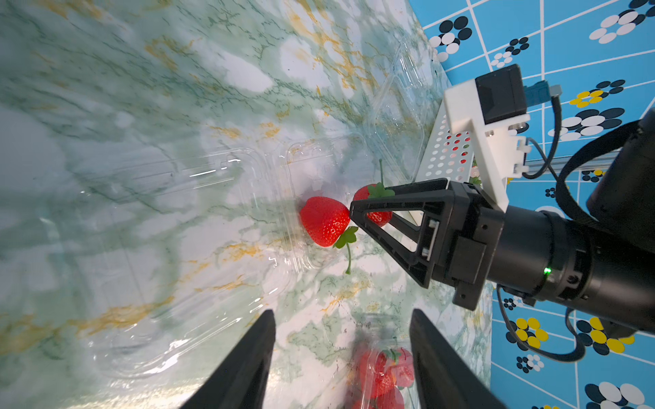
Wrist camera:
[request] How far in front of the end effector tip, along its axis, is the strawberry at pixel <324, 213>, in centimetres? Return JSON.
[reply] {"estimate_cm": 10.5}
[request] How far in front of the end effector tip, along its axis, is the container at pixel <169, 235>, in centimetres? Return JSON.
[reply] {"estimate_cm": 5.2}
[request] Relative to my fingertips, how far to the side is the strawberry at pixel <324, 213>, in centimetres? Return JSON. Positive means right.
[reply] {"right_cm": -1.2}
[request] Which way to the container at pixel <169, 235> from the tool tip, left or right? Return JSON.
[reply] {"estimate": "left"}
